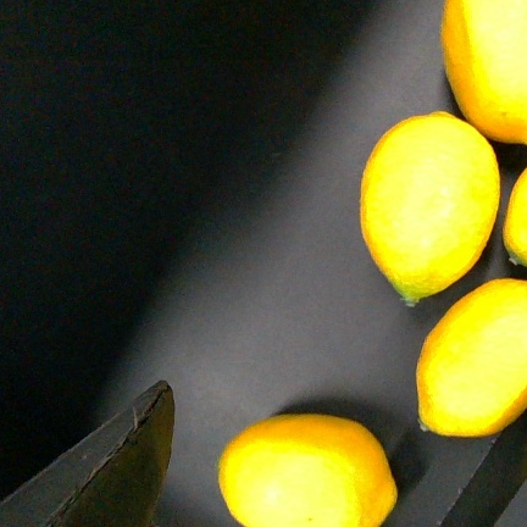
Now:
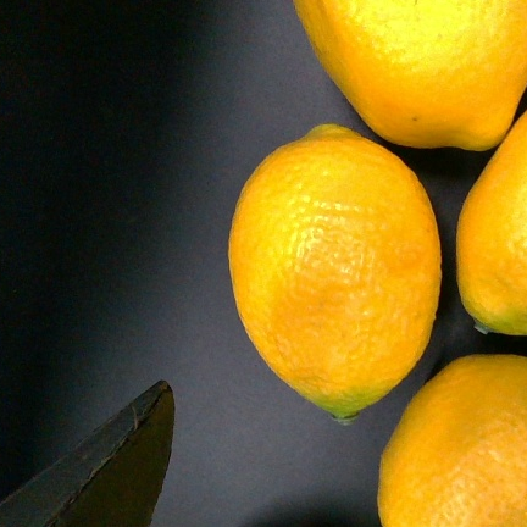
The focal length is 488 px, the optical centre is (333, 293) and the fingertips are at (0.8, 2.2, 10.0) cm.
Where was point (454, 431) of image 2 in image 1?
[481, 314]
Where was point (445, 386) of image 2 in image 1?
[483, 289]
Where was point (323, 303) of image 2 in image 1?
[427, 204]
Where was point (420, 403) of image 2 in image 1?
[461, 302]
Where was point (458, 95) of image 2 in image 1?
out of view
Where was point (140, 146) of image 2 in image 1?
[298, 105]
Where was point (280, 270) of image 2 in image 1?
[402, 180]
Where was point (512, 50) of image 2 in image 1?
out of view
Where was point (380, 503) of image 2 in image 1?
[420, 363]
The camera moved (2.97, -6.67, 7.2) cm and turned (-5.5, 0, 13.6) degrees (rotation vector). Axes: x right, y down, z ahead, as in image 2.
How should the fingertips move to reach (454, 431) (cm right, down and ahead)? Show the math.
Match in image 1: (481, 314)
Lens distortion: small
Without the rotation = (481, 314) rotated by (5.5, 0, -13.6) degrees = (477, 232)
Shift in y = 232 − 431 = -199 px
Pixels from centre = 232 − 293 = -61 px
Depth = (focal length × move down − pixels from centre × move ahead) / shift = (488 × (-6.67) − (-61) × 7.2) / (-199) = (-3254.96 − (-439.2)) / (-199) = -2815.76 / (-199) = 14.1 cm
Right of the camera = (x − centre x) × depth / focal length = (454 − 333) × 14.1 / 488 = 3.5 cm
Down from the camera = (y − centre y) × depth / focal length = (431 − 293) × 14.1 / 488 = 4.0 cm
Offset = (right, down, depth) − fingertips = (3.5, 4.0, 14.1) − (0.8, 2.2, 10.0) = (2.7, 1.8, 4.1) cm
Between the fingers? no
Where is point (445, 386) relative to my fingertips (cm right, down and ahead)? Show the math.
Match in image 1: (483, 289)
Lens distortion: small
Without the rotation = (483, 289) rotated by (5.5, 0, -13.6) degrees = (474, 207)
Shift in y = 207 − 386 = -179 px
Pixels from centre = 207 − 293 = -86 px
Depth = (focal length × move down − pixels from centre × move ahead) / shift = (488 × (-6.67) − (-86) × 7.2) / (-179) = (-3254.96 − (-619.2)) / (-179) = -2635.76 / (-179) = 14.7 cm
Right of the camera = (x − centre x) × depth / focal length = (445 − 333) × 14.7 / 488 = 3.4 cm
Down from the camera = (y − centre y) × depth / focal length = (386 − 293) × 14.7 / 488 = 2.8 cm
Offset = (right, down, depth) − fingertips = (3.4, 2.8, 14.7) − (0.8, 2.2, 10.0) = (2.6, 0.6, 4.7) cm
Between the fingers? no
